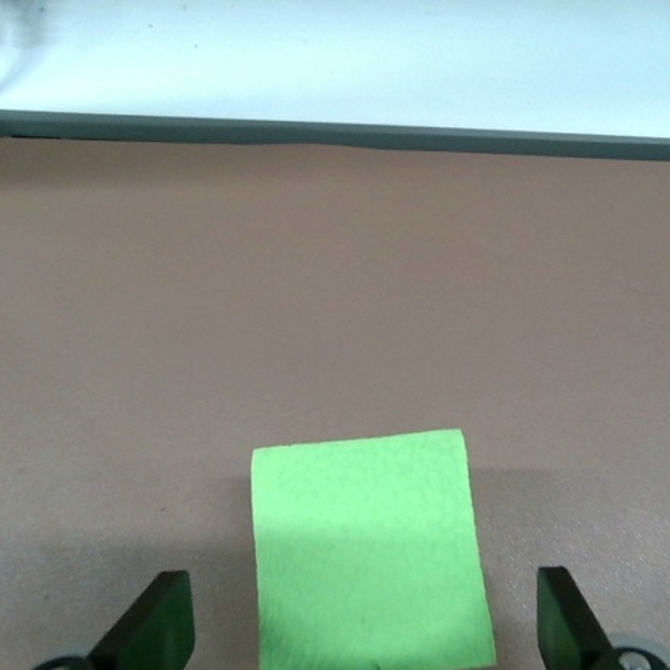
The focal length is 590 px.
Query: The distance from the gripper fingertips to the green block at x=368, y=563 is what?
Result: The green block at x=368, y=563 is 0.015 metres away.
